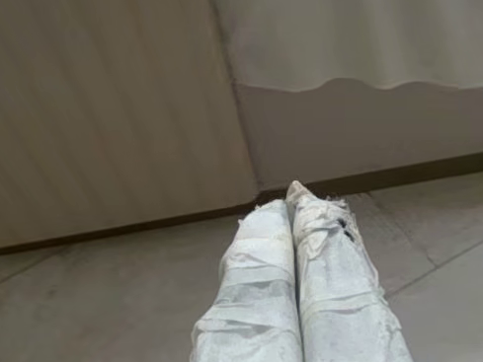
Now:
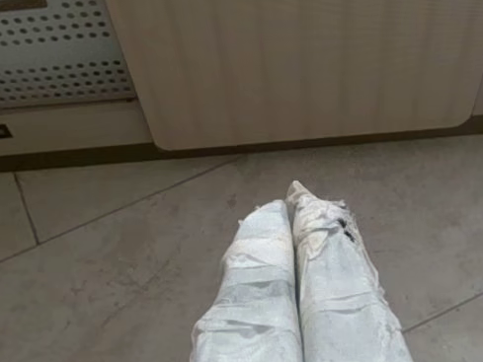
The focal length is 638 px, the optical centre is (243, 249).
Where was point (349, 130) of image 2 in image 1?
[149, 216]
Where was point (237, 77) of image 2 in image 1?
[20, 181]
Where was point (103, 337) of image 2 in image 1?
out of view
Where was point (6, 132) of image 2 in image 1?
out of view
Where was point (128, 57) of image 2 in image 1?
out of view
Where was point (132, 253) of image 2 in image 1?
out of view
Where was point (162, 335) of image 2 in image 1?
out of view
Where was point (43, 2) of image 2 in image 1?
out of view
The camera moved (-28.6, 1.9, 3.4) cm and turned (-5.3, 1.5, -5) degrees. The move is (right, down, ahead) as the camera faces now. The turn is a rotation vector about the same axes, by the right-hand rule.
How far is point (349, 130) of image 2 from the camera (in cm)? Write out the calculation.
Same point in image 1: (149, 216)
Lens distortion: small
Corrected for the turn = (149, 216) rotated by (5.3, -1.5, 5) degrees = (137, 147)
Disparity in x = 137 - 349 = -212 px
Pixels from centre = 137 - 243 = -106 px
Depth = (focal length * move right - pixels from centre * move ahead) / disparity = (638 * (-28.6) - (-106) * 3.4) / (-212) = (-18246.8 - (-360.4)) / (-212) = -17886.4 / (-212) = 84.4 cm
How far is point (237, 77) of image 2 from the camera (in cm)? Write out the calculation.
Same point in image 1: (20, 181)
Lens distortion: small
Corrected for the turn = (20, 181) rotated by (5.3, -1.5, 5) degrees = (7, 99)
Disparity in x = 7 - 237 = -230 px
Pixels from centre = 7 - 243 = -236 px
Depth = (focal length * move right - pixels from centre * move ahead) / disparity = (638 * (-28.6) - (-236) * 3.4) / (-230) = (-18246.8 - (-802.4)) / (-230) = -17444.4 / (-230) = 75.8 cm
